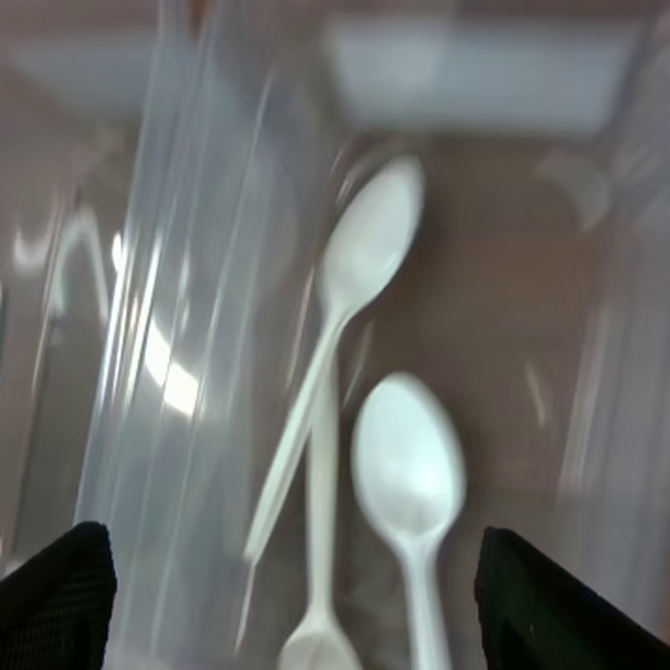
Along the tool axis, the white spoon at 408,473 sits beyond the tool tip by four inches.
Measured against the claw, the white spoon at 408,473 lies right.
